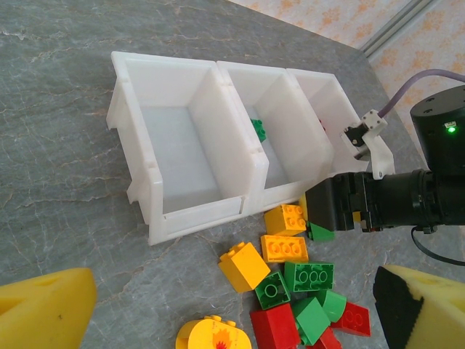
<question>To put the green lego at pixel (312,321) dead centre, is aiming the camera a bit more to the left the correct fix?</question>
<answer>no</answer>
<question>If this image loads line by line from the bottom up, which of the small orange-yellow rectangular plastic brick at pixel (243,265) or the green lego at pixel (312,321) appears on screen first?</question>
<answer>the green lego</answer>
